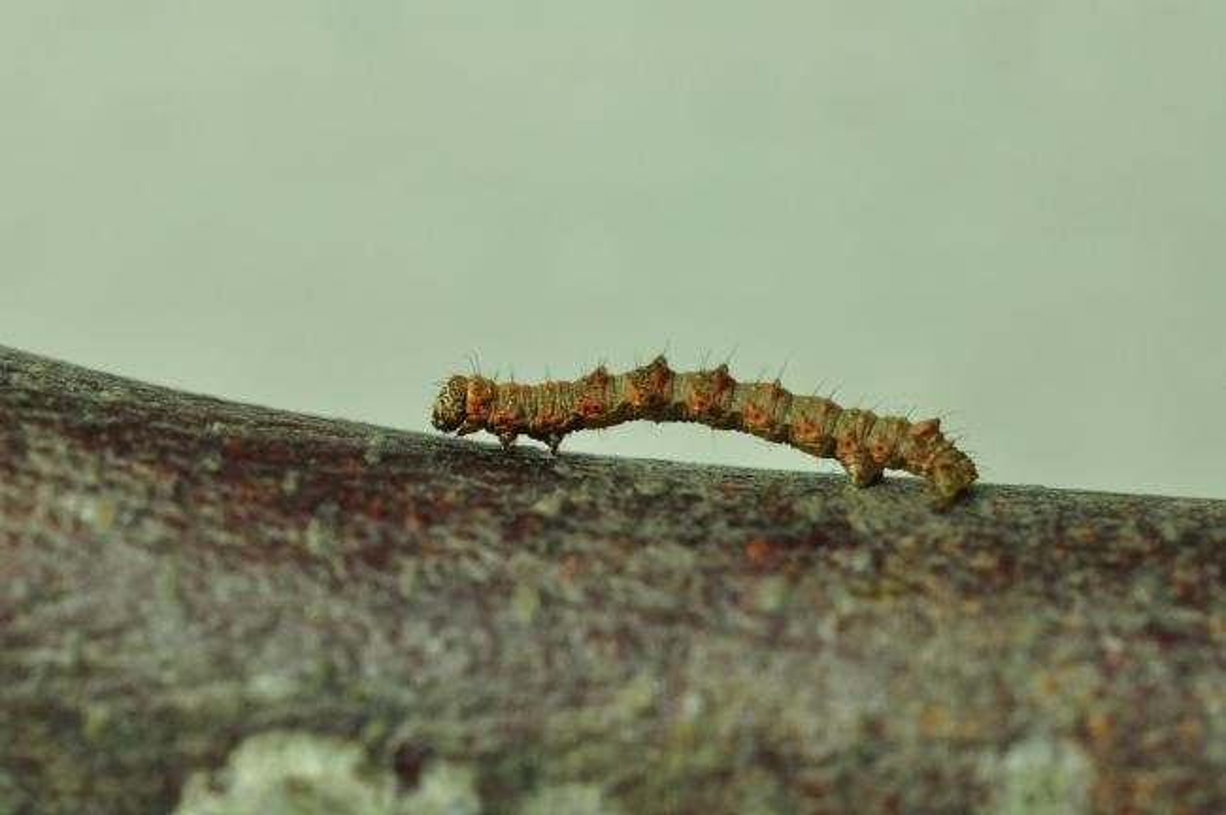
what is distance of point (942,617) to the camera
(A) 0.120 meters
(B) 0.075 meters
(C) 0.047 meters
B
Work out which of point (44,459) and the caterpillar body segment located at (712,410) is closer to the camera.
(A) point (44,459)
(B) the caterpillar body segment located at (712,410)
A
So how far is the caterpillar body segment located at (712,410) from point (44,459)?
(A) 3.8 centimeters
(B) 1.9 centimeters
A
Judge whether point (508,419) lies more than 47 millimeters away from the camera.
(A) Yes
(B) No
A
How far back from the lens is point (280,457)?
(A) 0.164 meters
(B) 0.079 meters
B
